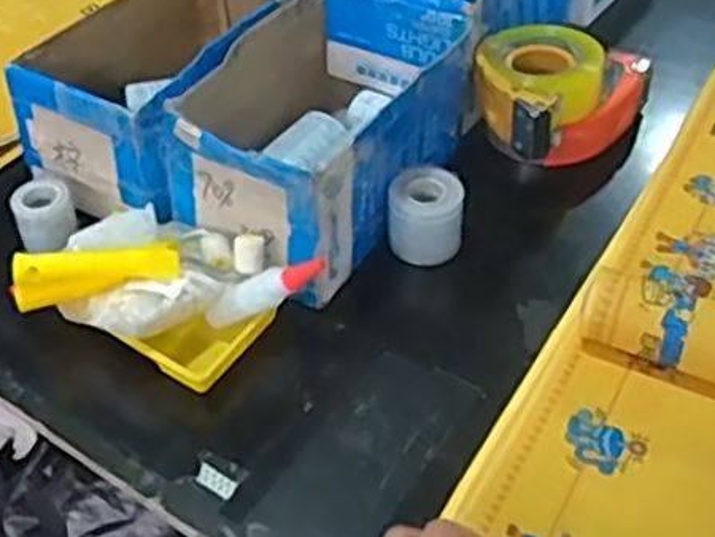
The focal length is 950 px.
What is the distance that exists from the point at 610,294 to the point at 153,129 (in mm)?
405

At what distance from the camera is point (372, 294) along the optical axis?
0.89 meters

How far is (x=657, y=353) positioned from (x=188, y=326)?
376 millimetres

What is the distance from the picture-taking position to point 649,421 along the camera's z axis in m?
0.73

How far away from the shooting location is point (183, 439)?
75.7cm

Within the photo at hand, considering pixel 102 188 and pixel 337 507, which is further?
pixel 102 188

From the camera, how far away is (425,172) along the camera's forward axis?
2.835 ft

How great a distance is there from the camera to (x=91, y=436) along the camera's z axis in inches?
29.52

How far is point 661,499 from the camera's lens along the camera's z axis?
0.69 meters

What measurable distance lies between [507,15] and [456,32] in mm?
130

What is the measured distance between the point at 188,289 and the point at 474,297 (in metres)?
0.25

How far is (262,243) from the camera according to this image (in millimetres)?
804

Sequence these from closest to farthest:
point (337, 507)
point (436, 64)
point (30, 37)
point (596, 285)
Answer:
1. point (337, 507)
2. point (596, 285)
3. point (436, 64)
4. point (30, 37)

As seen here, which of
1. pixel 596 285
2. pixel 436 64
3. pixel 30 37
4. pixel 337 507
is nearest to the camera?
pixel 337 507

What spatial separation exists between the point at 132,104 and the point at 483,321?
434mm

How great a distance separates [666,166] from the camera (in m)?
0.94

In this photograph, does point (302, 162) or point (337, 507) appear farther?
point (302, 162)

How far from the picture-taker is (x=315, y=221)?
770 mm

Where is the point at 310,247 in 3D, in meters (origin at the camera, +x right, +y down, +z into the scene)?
(-0.039, -0.019, 0.796)

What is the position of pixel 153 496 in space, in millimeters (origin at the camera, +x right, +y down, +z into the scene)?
(-150, 164, 716)

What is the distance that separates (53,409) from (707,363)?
508 millimetres

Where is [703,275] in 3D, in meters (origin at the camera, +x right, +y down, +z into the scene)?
(0.299, 0.004, 0.842)

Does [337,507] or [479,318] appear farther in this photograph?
[479,318]
